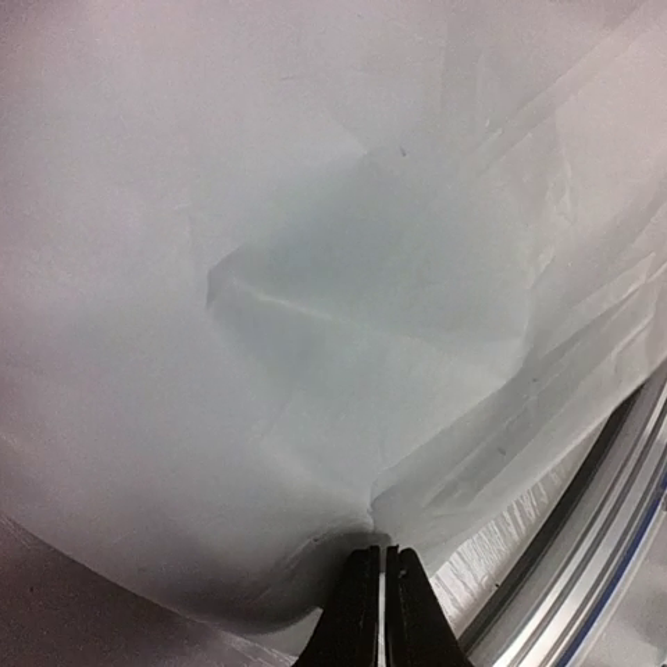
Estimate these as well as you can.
For alignment with the paper at pixel (314, 270), the direction of travel is left.
In the eye-in-hand camera, the up/down gap between the gripper's aim and the paper at pixel (314, 270) is 6 cm up.
